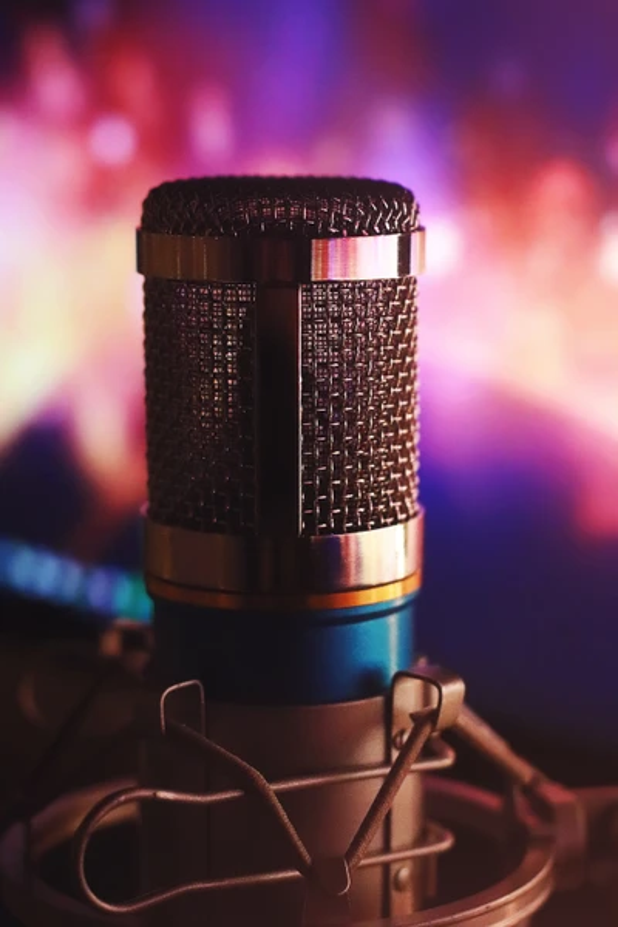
Prompt: Verify: width of the microphone at [286, 487] > 4.1 inches? (yes/no)
Response: no

Prompt: 3.2 inches wide hole, the microphone head at [280, 354] pass or not
(yes/no)
Response: yes

Prompt: Quick question, how long is the blue metal band at [288, 651]? Round it.
Response: approximately 2 inches

Prompt: How far apart, point to point, are the microphone head at [280, 354] and the microphone at [286, 487]? Round it.
Response: approximately 1 inch

